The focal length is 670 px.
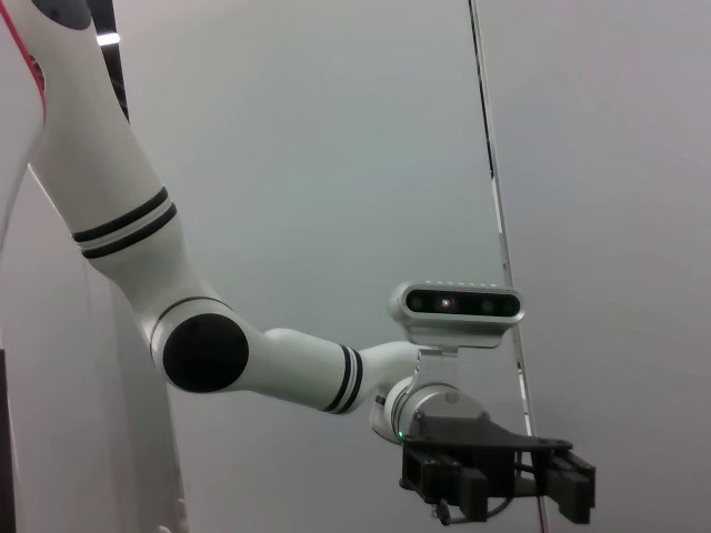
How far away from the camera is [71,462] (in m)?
0.833

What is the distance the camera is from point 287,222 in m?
0.742

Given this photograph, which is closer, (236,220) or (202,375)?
(202,375)

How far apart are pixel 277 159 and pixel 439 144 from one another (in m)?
0.178

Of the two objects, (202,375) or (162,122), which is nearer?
(202,375)

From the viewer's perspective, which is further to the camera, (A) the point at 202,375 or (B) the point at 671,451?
(B) the point at 671,451

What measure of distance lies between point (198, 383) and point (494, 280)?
0.365 meters

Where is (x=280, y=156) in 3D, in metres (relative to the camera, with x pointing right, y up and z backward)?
(-0.091, 0.124, -0.742)

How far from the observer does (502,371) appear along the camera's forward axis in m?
0.725

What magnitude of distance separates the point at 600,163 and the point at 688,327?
193 mm

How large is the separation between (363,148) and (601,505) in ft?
1.501

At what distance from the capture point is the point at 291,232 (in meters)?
0.742

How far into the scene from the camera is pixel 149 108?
757 mm

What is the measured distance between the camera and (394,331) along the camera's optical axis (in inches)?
28.87

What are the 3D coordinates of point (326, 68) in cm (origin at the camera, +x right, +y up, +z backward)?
(-4.0, 21.8, -73.5)

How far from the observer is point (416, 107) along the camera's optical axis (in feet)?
2.383

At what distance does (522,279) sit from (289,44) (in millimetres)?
359

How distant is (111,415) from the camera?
82.6cm

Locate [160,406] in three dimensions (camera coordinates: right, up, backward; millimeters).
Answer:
(-245, -168, -819)

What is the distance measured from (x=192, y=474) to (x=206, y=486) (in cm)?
2.0

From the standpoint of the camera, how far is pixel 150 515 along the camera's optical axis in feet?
2.709
